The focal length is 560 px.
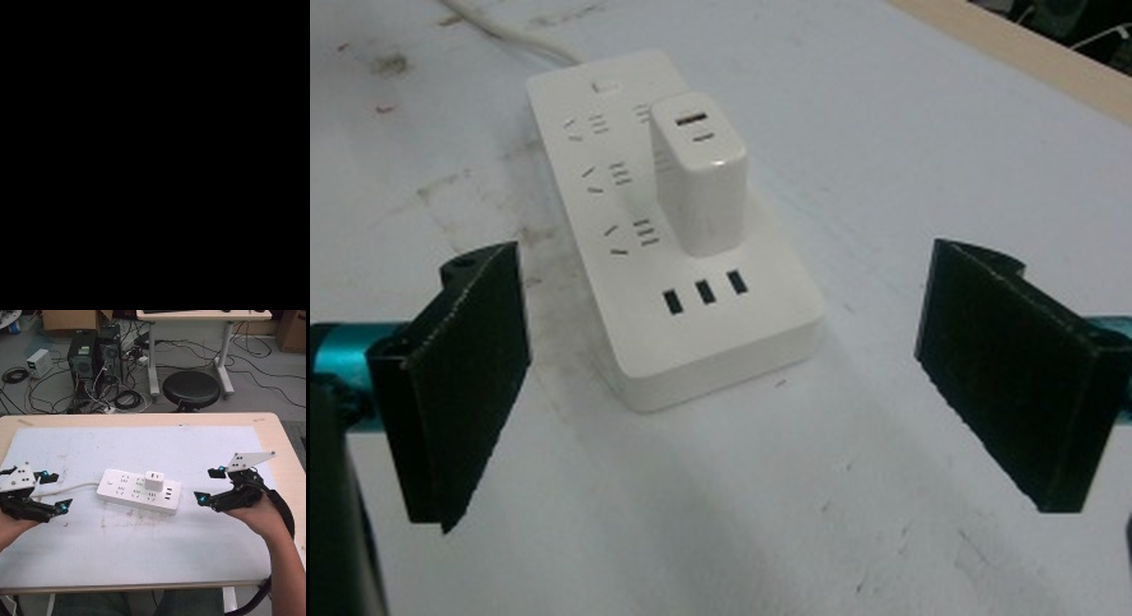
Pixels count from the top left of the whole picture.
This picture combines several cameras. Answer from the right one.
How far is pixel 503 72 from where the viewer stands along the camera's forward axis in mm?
372

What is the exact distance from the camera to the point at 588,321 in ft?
0.83

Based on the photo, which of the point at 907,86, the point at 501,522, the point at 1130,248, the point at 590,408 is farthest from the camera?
the point at 907,86

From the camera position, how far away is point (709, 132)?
0.21 metres

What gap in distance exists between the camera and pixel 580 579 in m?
0.19

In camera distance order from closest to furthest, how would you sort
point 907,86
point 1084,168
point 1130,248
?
point 1130,248 → point 1084,168 → point 907,86

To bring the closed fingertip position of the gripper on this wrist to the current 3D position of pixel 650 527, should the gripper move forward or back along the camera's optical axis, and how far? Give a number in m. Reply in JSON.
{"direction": "forward", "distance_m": 0.088}

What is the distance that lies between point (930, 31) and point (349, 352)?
0.44 metres

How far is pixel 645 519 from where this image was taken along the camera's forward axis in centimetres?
20.2

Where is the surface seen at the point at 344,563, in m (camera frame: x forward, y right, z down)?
(0.046, -0.033, 0.022)

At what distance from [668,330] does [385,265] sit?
16.1 cm

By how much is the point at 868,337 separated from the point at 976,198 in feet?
0.37

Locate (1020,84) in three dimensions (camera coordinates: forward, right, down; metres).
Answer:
(0.370, 0.190, -0.144)

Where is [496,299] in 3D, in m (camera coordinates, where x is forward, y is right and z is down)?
(0.096, -0.040, -0.002)

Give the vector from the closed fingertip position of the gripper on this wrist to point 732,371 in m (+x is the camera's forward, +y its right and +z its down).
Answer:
(0.112, 0.004, 0.019)

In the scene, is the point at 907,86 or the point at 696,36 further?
the point at 696,36

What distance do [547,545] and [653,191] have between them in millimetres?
158

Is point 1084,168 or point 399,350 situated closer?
point 399,350

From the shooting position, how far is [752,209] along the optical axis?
0.840 feet

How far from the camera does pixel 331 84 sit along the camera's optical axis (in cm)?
36.3

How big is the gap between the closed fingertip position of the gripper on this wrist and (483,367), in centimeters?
4.6

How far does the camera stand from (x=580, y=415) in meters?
0.23

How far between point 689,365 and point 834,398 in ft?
0.21

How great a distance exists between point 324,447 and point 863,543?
0.600 ft

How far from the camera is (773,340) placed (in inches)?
8.61

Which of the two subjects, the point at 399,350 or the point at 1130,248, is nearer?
the point at 399,350

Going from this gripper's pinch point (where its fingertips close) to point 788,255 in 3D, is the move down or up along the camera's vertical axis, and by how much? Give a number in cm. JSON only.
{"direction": "up", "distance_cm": 2.9}
